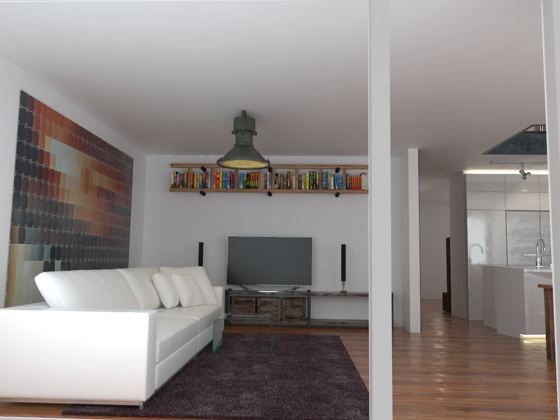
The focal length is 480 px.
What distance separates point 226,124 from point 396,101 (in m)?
1.99

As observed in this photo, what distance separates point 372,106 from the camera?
2295mm

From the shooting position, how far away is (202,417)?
112 inches

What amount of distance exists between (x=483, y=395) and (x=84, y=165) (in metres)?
4.40

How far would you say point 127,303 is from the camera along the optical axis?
13.7 feet

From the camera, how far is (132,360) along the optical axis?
9.67ft

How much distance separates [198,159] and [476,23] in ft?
16.2

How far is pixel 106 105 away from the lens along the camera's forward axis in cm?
504

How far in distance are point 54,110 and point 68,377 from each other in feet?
8.94

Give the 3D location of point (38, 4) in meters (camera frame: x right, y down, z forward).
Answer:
(-1.52, -1.29, 3.05)

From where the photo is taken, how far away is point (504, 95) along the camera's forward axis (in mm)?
4569

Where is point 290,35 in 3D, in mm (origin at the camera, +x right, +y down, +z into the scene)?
(75, -1226, 3415)

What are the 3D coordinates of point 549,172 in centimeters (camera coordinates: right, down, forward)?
(129, -18, 232)

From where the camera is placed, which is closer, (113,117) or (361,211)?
(113,117)

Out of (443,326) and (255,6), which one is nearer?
(255,6)

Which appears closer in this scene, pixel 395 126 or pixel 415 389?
pixel 415 389

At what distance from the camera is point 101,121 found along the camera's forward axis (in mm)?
5629

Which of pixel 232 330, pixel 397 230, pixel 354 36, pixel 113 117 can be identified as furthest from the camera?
pixel 397 230

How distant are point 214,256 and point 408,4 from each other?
5.01 meters

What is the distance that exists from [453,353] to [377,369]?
329 centimetres

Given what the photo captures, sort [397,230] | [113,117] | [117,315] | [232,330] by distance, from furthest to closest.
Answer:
[397,230]
[232,330]
[113,117]
[117,315]

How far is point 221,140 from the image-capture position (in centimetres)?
647

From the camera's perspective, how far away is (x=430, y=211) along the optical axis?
12.7m
